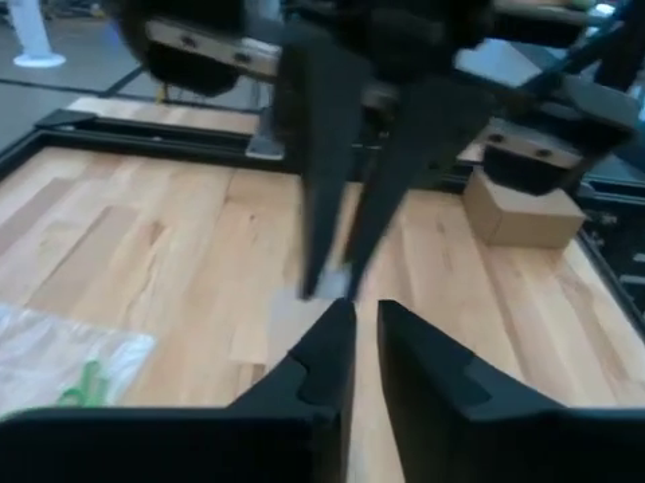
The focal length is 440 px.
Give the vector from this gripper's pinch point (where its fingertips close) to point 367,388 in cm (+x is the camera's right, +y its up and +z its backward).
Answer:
(2.5, -9.9, -24.2)

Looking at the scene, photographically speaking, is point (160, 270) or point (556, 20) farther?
point (556, 20)

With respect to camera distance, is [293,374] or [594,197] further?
[594,197]

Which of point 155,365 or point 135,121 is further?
point 135,121

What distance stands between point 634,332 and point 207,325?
42.2 cm

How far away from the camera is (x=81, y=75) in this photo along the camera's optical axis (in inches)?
114.44

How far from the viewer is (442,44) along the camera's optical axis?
15.4cm

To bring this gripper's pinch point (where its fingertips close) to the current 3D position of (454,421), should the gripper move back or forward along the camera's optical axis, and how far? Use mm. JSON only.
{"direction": "back", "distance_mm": 51}

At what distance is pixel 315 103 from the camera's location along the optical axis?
14.1 centimetres

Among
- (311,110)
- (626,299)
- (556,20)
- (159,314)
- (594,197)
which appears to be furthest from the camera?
(556,20)

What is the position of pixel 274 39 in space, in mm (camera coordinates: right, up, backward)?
(-18, 76, -163)

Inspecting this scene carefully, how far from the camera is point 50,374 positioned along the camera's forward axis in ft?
1.09

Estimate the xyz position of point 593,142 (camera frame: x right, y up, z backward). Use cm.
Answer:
(10.6, 3.9, -16.8)

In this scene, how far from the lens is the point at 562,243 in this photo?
1.732 feet

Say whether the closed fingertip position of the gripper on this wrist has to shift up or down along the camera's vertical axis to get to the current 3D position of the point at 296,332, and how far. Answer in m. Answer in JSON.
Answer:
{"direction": "down", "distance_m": 0.061}

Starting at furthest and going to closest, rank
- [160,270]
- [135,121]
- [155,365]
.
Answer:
[135,121]
[160,270]
[155,365]

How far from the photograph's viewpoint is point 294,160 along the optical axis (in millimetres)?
175

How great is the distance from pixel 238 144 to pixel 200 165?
0.07 metres

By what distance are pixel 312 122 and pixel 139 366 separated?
0.28 m

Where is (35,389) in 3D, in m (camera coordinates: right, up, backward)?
(-0.213, -0.110, -0.320)

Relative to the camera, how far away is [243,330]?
38.6 centimetres

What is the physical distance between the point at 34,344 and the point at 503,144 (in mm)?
376

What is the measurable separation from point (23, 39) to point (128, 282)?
337.2cm

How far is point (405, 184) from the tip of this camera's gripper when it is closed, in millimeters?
55

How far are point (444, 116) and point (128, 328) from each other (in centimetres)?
33.2

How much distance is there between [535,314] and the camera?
1.442ft

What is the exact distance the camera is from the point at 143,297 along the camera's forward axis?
40.4 cm
